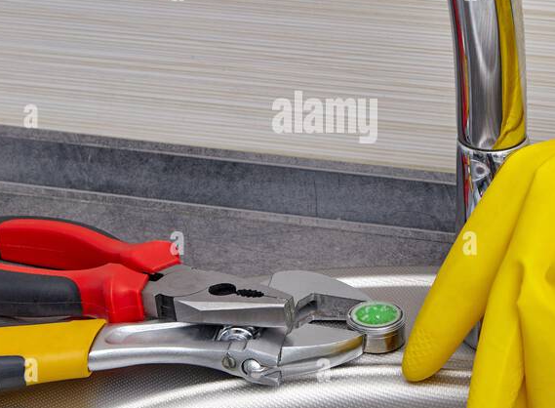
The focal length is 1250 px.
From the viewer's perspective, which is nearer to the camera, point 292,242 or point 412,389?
point 412,389

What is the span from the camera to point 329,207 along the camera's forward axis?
79 centimetres

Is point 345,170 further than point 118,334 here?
Yes

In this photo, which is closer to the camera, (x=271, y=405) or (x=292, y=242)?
(x=271, y=405)

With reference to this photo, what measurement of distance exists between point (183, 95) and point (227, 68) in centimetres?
4

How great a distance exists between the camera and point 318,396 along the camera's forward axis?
0.65 m

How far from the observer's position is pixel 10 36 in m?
0.81

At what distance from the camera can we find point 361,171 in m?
0.77

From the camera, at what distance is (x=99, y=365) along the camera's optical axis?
639 millimetres

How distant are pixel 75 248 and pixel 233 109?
0.14 m

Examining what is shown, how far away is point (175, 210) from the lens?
2.68 feet

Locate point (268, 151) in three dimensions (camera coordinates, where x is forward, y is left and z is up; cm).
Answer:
(79, 1, 3)

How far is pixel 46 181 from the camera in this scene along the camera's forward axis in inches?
33.4

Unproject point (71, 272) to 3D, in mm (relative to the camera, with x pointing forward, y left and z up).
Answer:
(691, 113, -38)

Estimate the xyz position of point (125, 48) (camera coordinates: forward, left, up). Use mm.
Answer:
(791, 96, 99)

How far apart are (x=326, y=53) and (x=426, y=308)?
0.20 meters

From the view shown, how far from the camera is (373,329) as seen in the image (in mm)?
657

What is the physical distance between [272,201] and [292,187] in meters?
0.02

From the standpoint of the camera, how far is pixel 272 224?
0.80m

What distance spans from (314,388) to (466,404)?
0.26 feet
